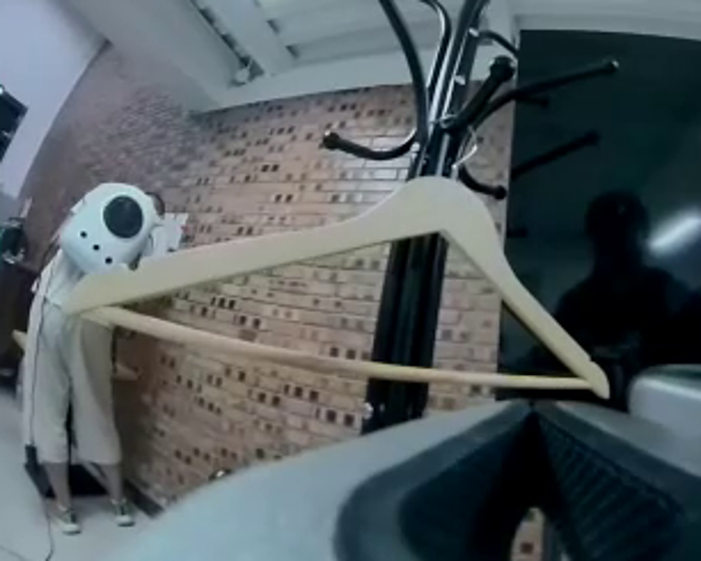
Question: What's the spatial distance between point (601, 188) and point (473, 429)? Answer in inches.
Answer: About 14 inches

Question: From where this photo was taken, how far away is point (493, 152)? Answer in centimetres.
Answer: About 117 centimetres

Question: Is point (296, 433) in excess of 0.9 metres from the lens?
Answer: Yes

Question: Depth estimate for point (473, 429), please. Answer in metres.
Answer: About 0.09 metres

